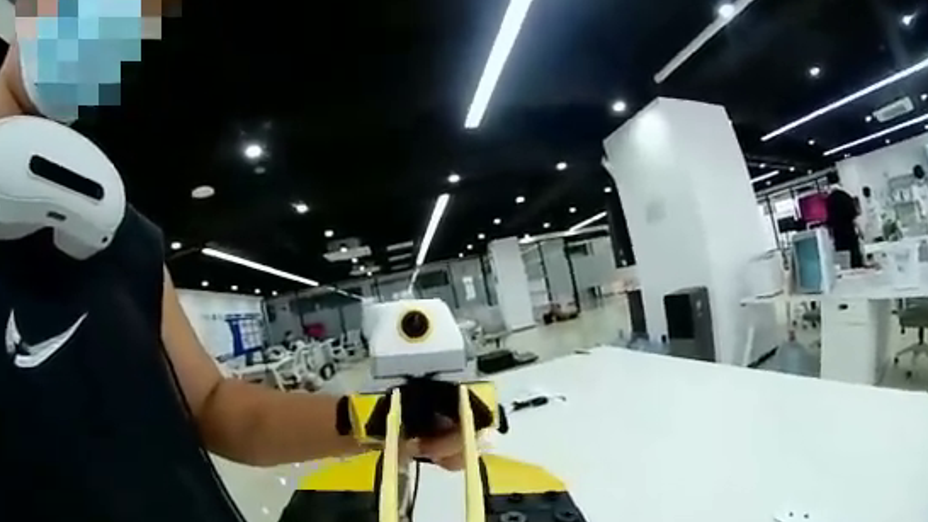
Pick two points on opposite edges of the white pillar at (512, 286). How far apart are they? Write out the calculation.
True size ≈ 147.2 cm
Endpoints: (503, 238), (520, 328)
Apparent size = sqrt((520 - 503)^2 + (328 - 238)^2) = 92 px
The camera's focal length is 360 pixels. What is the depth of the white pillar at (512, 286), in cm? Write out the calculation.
Depth = focal length * true size / apparent size = 360 * 147.2 / 92 = 576.0 cm
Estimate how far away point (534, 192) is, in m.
4.696
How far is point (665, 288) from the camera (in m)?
2.821
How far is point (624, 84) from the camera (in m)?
2.371
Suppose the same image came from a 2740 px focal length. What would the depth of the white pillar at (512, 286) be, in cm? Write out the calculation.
Depth = focal length * true size / apparent size = 2740 * 147.2 / 92 = 4384.0 cm
